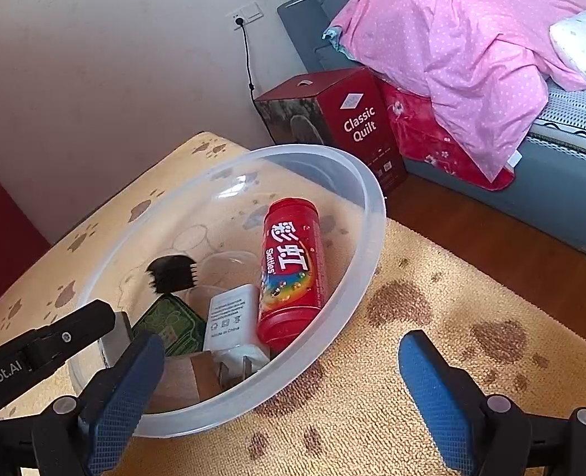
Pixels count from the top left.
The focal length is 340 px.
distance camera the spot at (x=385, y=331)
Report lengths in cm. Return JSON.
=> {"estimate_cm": 15.0}
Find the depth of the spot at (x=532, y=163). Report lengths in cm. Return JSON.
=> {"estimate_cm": 79.7}
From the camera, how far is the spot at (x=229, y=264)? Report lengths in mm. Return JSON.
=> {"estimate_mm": 235}
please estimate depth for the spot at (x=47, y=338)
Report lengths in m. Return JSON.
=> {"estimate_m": 0.114}
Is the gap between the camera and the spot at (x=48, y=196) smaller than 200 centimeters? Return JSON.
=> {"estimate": true}
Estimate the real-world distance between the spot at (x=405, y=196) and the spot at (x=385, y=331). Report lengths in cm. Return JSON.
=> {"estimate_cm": 127.6}
